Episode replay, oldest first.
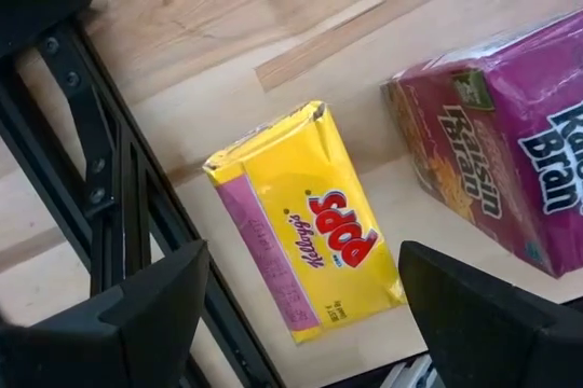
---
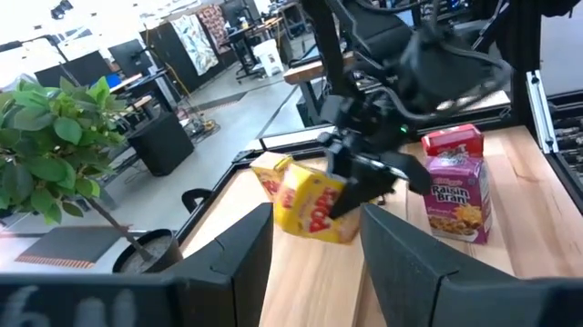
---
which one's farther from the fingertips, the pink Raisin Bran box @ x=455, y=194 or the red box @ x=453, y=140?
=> The red box.
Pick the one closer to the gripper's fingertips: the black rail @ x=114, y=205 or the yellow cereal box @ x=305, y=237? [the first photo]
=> The yellow cereal box.
